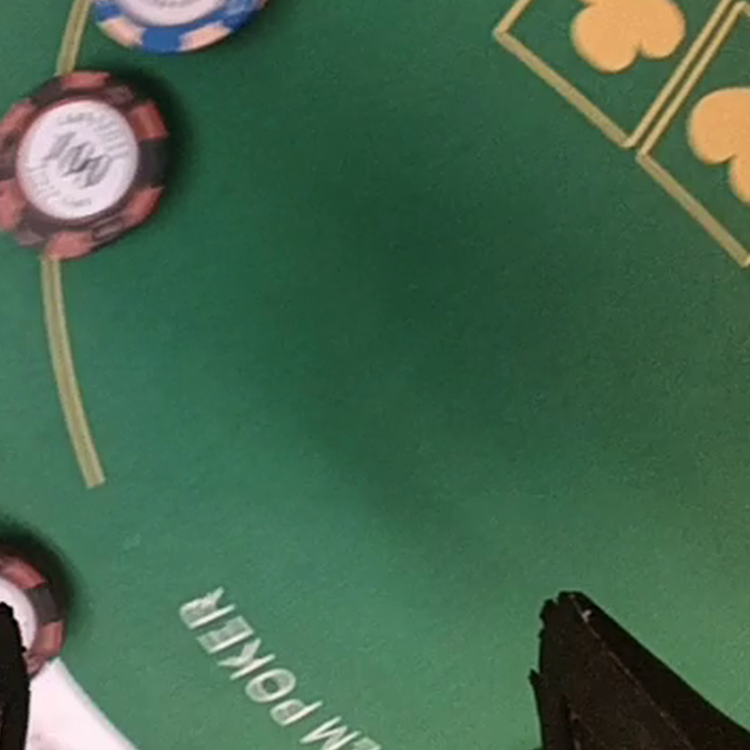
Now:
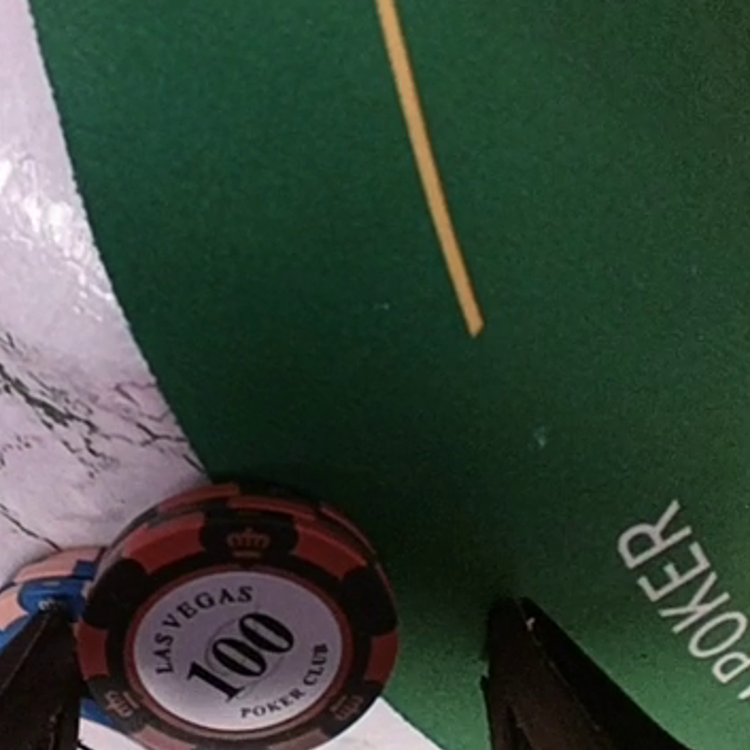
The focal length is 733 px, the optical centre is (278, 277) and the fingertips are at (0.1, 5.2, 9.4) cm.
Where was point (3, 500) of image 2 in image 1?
out of view
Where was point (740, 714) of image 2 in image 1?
out of view
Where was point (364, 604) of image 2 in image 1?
[42, 605]
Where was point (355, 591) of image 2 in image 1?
[38, 597]
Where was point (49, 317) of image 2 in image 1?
out of view
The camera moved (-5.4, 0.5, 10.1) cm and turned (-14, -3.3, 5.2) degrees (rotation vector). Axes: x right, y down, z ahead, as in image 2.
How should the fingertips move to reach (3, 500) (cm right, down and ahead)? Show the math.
Same point in image 1: out of view, so can't triangulate
Estimated depth ≈ 9.7 cm
Right of the camera ≈ -4.0 cm
Down from the camera ≈ 3.2 cm
From the fingertips = (right, down, depth) − fingertips = (-4.0, 3.2, 9.7) − (0.1, 5.2, 9.4) = (-4.1, -2.0, 0.3) cm
Between the fingers? maybe
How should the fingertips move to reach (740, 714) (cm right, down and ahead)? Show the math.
Same point in image 1: out of view, so can't triangulate
Estimated depth ≈ 9.9 cm
Right of the camera ≈ 8.5 cm
Down from the camera ≈ 8.0 cm
From the fingertips = (right, down, depth) − fingertips = (8.5, 8.0, 9.9) − (0.1, 5.2, 9.4) = (8.4, 2.8, 0.5) cm
Between the fingers? no
